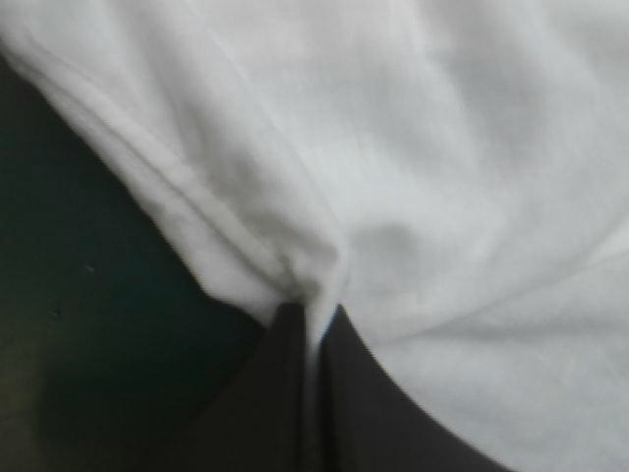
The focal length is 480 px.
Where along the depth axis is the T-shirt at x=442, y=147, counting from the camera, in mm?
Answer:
129 mm
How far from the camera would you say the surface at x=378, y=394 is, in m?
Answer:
0.078 m
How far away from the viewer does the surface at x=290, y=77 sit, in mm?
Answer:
124 mm
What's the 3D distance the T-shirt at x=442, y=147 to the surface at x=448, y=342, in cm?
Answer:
5.1 cm
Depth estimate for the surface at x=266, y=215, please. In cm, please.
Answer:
11.4 cm
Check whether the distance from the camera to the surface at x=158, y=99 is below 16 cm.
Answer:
yep
